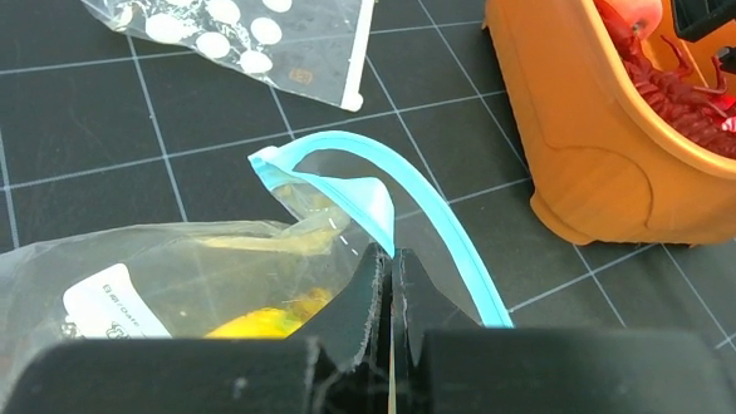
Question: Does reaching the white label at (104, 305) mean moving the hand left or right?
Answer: Left

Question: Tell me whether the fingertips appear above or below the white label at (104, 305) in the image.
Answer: Above

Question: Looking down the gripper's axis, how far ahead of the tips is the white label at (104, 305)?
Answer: Around 6.8cm

